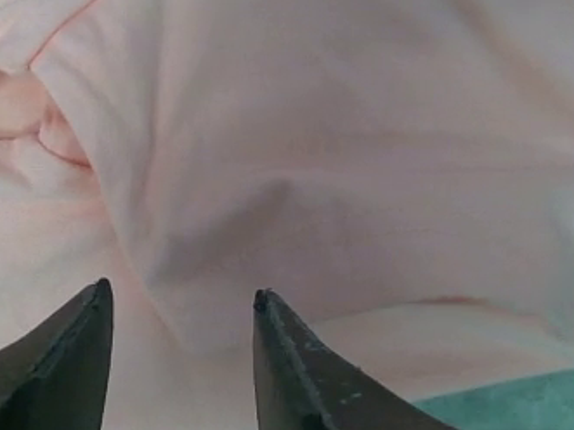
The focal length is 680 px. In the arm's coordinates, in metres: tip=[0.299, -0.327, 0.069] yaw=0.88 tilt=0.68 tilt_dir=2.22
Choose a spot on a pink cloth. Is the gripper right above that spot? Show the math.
Pink cloth: at (391, 66)
Where the gripper would land: (162, 254)
Offset right in the picture ≈ 0.069 m
Offset up in the picture ≈ 0.052 m
Picture right, in the arm's axes = (cos(yaw), sin(yaw)) = (cos(0.88), sin(0.88)) = (0.637, 0.771)
Picture up, in the arm's axes = (-sin(yaw), cos(yaw)) = (-0.771, 0.637)
Move = offset right × picture right + offset up × picture up = 0.069 × (0.637, 0.771) + 0.052 × (-0.771, 0.637) = (0.004, 0.086) m
Goal = tip + move = (0.299, -0.327) + (0.004, 0.086) = (0.303, -0.241) m
Distance to move = √(0.004² + 0.086²) = 0.086 m
Lined up (within 0.02 m)? 0.086 ≥ 0.02, so no
